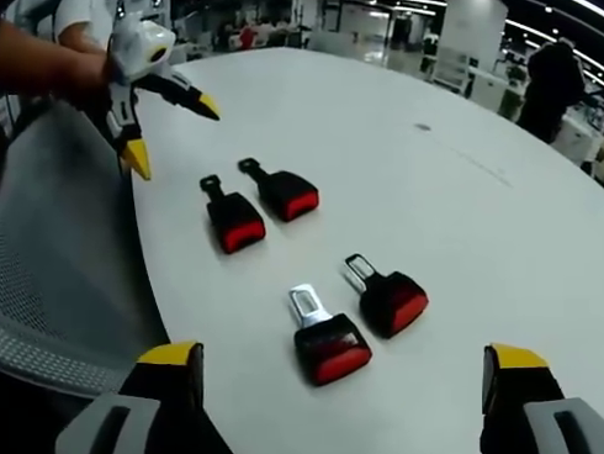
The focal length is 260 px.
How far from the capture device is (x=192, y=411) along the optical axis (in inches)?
2.56

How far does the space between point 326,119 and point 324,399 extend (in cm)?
53.3

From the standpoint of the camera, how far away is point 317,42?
167.3cm

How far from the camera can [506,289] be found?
23.6cm

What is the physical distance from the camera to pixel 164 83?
263 mm

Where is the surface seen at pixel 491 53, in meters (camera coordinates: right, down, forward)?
(3.272, -3.126, 2.968)

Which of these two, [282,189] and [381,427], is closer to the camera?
[381,427]

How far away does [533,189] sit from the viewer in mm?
394

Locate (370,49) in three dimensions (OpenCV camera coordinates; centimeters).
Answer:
(124.4, -347.0, 414.5)

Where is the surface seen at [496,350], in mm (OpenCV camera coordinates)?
(82, 55, 81)

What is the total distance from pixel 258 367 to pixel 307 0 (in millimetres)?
5874

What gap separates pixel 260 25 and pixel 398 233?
541.9 cm

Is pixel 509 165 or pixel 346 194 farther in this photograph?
pixel 509 165

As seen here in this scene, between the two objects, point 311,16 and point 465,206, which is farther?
point 311,16

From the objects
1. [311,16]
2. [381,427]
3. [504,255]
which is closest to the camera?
[381,427]

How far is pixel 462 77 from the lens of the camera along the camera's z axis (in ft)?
8.371

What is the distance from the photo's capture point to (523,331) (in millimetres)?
194

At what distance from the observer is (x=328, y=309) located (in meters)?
0.233

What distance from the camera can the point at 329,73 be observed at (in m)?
0.935

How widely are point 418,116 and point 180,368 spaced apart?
729 millimetres

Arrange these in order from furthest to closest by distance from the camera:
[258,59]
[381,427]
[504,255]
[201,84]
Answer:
[258,59] → [201,84] → [504,255] → [381,427]

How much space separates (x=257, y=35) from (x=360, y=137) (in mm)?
5096

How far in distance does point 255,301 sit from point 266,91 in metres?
0.677
